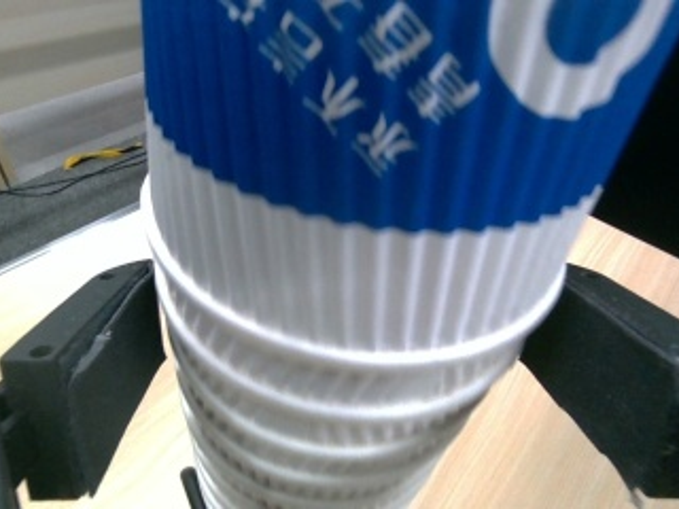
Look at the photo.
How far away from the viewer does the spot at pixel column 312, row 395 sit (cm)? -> 6.3 cm.
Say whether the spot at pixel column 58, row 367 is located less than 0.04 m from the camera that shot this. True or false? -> False.
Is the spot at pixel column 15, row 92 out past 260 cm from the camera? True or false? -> False.
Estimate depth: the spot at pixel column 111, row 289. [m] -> 0.080 m.
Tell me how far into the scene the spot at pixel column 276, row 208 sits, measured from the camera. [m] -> 0.048 m.
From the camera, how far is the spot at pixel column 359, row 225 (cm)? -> 4.8 cm.
